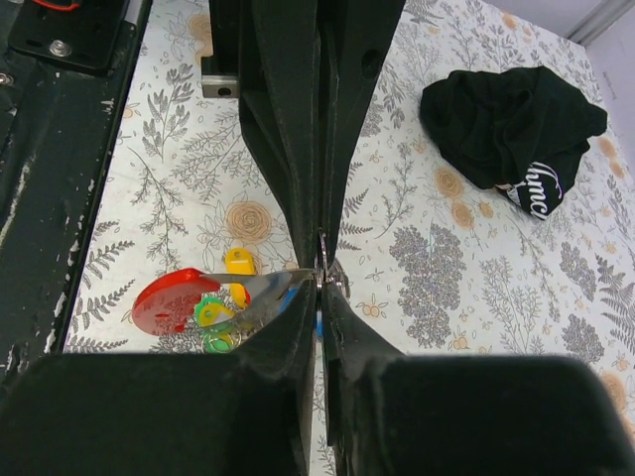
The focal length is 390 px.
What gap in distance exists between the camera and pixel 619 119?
25.59 inches

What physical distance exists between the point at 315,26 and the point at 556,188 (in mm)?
425

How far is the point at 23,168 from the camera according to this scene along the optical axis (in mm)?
278

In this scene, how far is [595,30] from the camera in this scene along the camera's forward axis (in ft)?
2.326

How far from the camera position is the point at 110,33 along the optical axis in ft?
1.099

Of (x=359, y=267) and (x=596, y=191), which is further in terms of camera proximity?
(x=596, y=191)

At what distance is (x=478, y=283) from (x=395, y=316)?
0.112m

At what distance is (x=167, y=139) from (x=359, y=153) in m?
0.187

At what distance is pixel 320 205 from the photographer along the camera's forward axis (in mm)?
149

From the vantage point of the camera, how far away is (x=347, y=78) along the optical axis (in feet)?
0.430

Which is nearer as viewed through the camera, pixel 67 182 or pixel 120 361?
pixel 120 361

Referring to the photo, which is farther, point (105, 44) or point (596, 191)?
point (596, 191)

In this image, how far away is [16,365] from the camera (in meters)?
0.236

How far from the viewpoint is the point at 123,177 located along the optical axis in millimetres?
303

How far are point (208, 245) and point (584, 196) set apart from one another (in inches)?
20.01

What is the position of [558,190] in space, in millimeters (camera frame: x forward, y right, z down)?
(446, 274, -60)

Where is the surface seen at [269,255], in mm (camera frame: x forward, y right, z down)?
(325, -43, 11)
